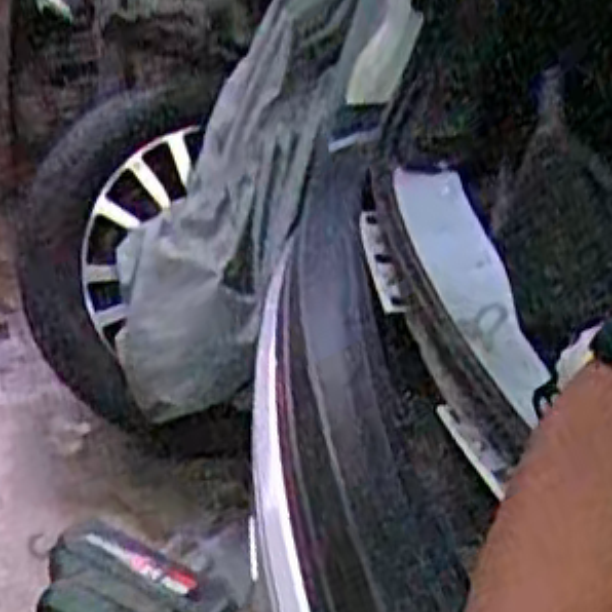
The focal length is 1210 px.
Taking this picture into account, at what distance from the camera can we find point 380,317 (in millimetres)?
1473

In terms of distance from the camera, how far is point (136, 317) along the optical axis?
187.1cm

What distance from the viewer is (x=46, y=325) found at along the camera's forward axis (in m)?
2.268

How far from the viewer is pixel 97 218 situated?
6.624 ft

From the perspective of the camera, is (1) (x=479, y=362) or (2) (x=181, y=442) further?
(2) (x=181, y=442)

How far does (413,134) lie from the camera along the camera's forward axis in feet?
5.894

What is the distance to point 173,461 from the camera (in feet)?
6.321

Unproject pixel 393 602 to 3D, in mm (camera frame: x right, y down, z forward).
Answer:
(104, 352, 1425)

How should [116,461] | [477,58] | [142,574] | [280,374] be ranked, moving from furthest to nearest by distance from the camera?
[116,461] → [477,58] → [280,374] → [142,574]

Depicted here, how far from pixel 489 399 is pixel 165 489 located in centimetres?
80.2

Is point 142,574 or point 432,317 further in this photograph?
point 432,317

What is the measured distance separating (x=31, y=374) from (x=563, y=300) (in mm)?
1085

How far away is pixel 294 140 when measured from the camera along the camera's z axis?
2.020 metres

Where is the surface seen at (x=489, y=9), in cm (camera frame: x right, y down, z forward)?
(27.0, -43.6, 186.0)

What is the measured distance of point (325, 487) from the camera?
1454 mm

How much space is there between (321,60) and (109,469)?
2.619 ft

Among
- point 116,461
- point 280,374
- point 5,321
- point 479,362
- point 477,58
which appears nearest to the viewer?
point 479,362

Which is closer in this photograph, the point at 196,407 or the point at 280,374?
the point at 280,374

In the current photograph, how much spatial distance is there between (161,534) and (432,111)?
78.9 centimetres

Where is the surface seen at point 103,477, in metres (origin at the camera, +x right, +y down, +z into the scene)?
(-0.351, 0.297, 2.073)

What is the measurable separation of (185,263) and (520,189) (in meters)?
0.548

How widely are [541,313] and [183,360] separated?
57.4 centimetres

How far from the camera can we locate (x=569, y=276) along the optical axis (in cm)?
159.9
